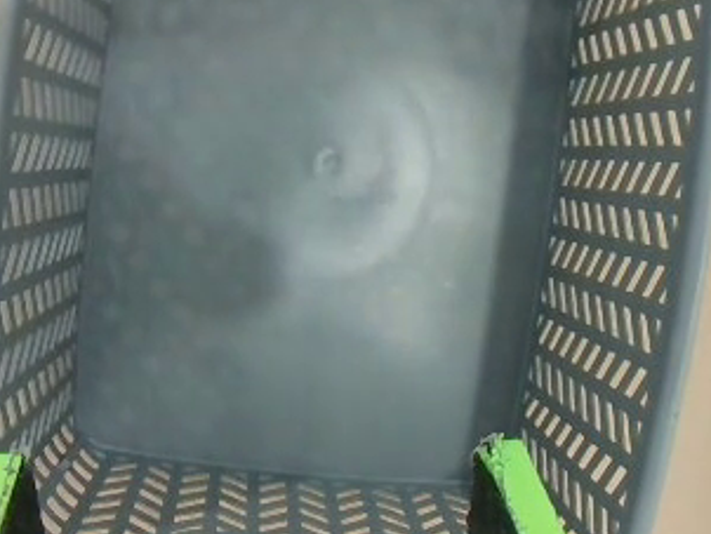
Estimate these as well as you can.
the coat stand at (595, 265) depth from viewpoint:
Can't see any coat stand
can see the basket:
1
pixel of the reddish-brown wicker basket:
Not in the image
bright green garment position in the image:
Can't see any bright green garment
depth reading for pixel (700, 215):
25.8 centimetres
pixel (575, 67) depth (from camera):
36.6 centimetres
